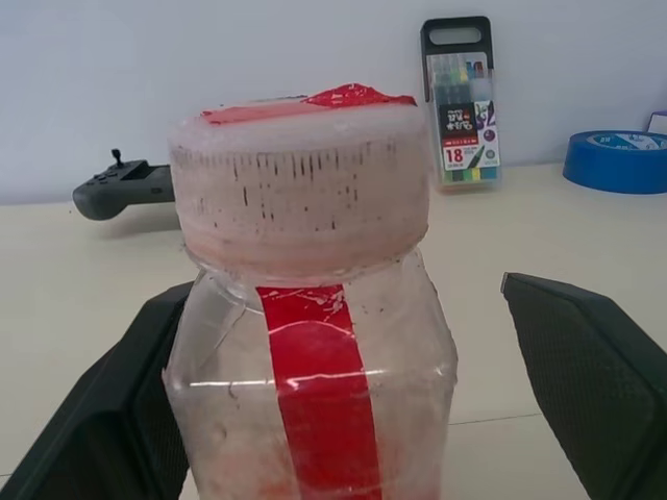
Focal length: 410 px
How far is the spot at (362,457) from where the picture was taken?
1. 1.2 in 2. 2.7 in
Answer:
2. 2.7 in
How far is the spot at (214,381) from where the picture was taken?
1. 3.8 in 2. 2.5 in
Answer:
2. 2.5 in
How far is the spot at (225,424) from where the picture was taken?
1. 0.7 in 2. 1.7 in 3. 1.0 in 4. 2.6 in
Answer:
4. 2.6 in
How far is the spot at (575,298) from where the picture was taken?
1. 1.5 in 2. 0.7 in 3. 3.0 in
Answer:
3. 3.0 in
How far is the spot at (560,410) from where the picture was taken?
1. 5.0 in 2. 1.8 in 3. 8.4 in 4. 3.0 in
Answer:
4. 3.0 in
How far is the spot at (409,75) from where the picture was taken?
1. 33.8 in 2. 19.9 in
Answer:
2. 19.9 in
